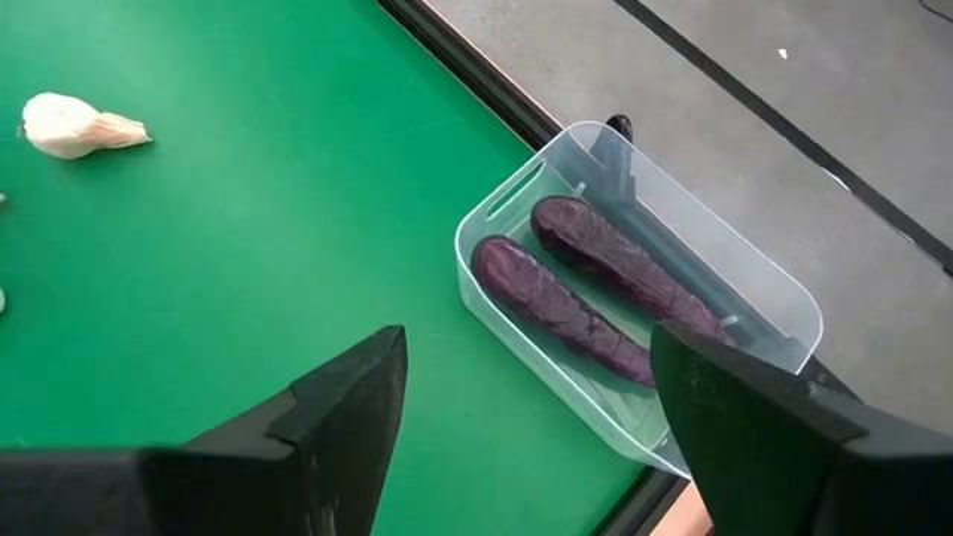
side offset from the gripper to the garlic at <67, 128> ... left: 28.6 cm
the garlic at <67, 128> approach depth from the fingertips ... 23.8 cm
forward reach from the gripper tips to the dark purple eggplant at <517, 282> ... 19.0 cm
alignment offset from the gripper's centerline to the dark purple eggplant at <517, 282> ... right: 1.6 cm / down: 6.1 cm
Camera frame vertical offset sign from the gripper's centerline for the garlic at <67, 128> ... up
